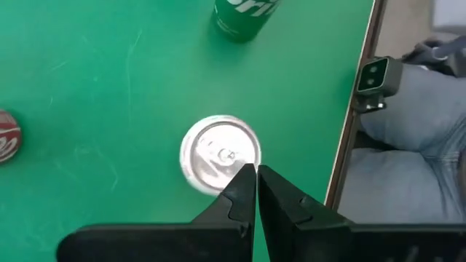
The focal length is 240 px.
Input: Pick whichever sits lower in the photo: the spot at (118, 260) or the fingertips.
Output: The spot at (118, 260).
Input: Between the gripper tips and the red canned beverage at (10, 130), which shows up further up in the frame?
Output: The red canned beverage at (10, 130).
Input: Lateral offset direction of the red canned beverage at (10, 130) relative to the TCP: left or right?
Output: left
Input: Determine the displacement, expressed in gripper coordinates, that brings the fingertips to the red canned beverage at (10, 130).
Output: Left by 23.2 cm, down by 2.1 cm, forward by 12.0 cm.
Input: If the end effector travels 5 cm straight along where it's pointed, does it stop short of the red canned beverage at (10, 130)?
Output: Yes.
